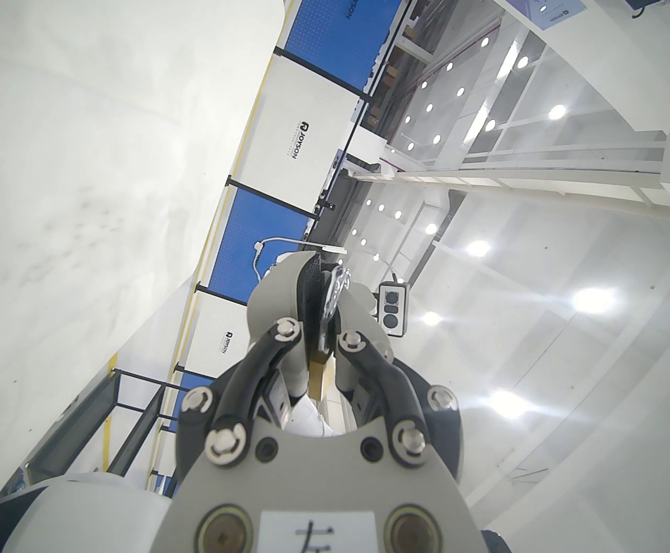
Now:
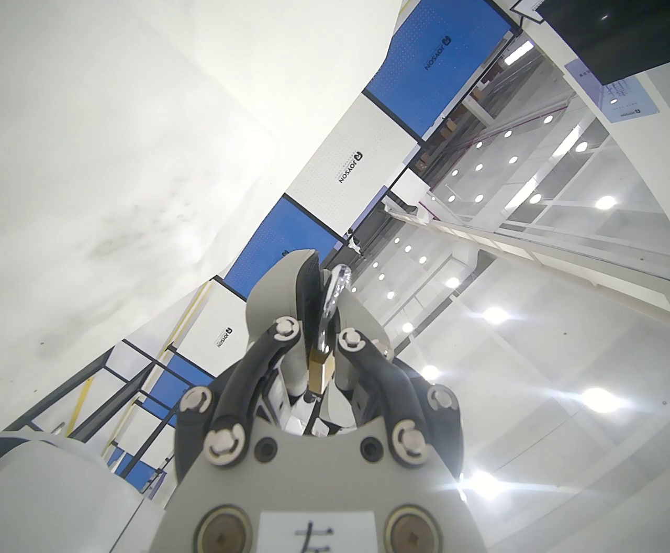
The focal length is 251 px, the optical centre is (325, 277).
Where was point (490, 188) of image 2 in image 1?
[445, 126]
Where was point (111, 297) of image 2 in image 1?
[65, 320]
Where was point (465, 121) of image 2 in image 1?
[404, 63]
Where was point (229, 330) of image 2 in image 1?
[229, 334]
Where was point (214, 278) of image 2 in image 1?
[199, 289]
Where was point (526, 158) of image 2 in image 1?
[472, 87]
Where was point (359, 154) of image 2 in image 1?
[304, 124]
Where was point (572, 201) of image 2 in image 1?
[525, 119]
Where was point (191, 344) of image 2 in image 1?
[197, 358]
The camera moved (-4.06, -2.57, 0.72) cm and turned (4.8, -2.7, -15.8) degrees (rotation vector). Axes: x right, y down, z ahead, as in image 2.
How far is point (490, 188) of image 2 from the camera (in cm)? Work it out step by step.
Same point in image 1: (445, 126)
Lens distortion: small
Without the rotation = (445, 126) rotated by (-4.8, 2.7, 15.8) degrees = (488, 188)
Parallax in x = 488 − 490 = -2 px, too small to triangulate
Depth ≈ 558.3 cm
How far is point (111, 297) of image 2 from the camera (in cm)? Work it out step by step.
Same point in image 1: (65, 320)
Lens distortion: too large to triangulate
Depth ≈ 22.5 cm
